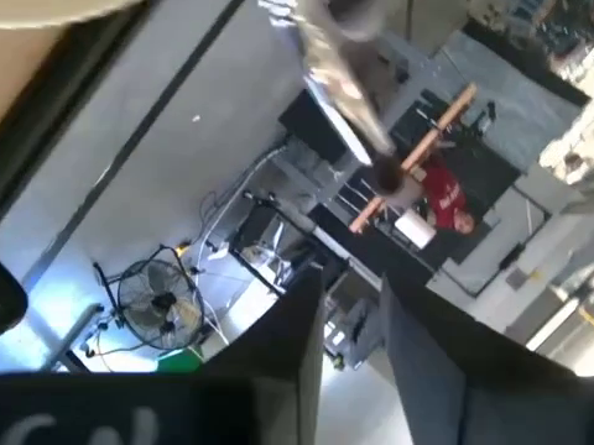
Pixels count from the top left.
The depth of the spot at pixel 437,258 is 11.1 ft.
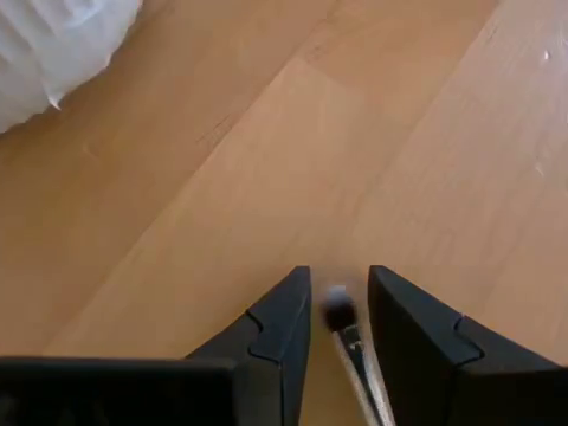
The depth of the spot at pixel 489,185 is 0.4 ft.
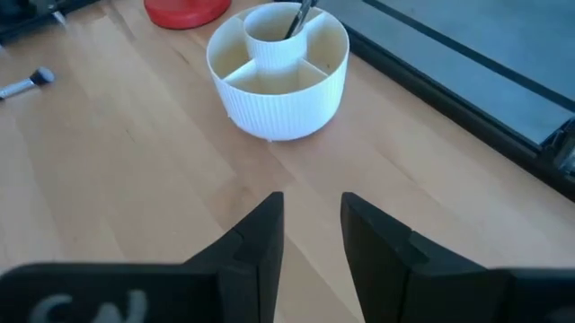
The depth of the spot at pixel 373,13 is 6.2 ft.
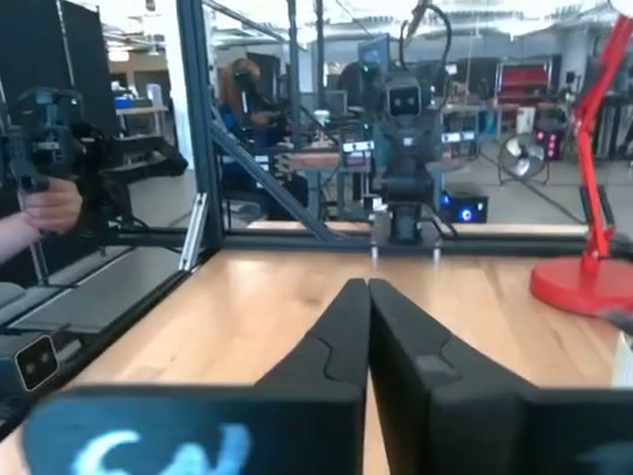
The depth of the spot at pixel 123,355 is 1.7 ft.
